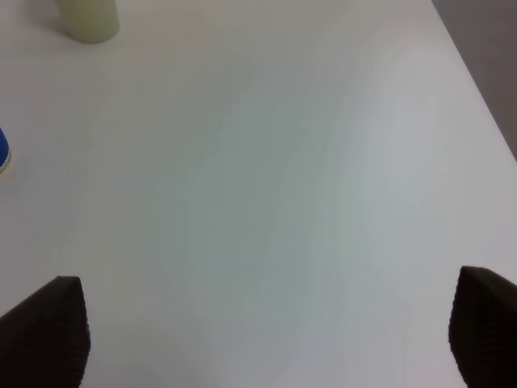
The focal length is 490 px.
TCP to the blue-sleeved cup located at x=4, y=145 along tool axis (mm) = 287
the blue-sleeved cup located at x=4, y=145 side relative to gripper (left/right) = left
